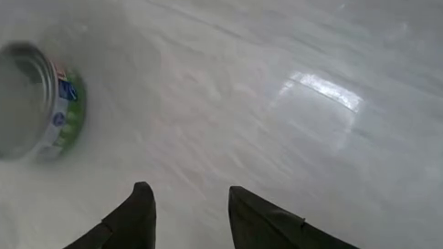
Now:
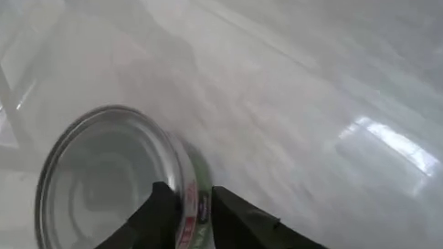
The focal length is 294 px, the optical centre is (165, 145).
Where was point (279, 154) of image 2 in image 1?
[195, 11]
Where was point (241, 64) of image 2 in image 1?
out of view
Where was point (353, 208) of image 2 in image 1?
[241, 25]
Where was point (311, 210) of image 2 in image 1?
[219, 36]
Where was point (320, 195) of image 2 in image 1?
[223, 25]
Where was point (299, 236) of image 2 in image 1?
on the gripper
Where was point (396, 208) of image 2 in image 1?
[263, 15]
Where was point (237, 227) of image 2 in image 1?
on the gripper
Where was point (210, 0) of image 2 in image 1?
out of view
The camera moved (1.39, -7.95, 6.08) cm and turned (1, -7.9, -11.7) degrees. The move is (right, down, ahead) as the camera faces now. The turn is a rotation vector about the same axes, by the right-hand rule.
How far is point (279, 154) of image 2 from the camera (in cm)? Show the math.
In image 1: (195, 11)
Lens distortion: small
With the camera's turn undone = (195, 11) rotated by (-1, 7.9, 11.7) degrees = (263, 26)
Parallax in y = 26 - 154 = -128 px
Pixels from centre = 26 - 145 = -119 px
Depth = (focal length × move down - pixels from centre × move ahead) / parallax = (294 × (-7.95) - (-119) × 6.08) / (-128) = (-2337.3 - (-723.52)) / (-128) = -1613.78 / (-128) = 12.6 cm
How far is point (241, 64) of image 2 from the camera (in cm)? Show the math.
In image 1: out of view, so can't triangulate
Estimated depth ≈ 14.5 cm
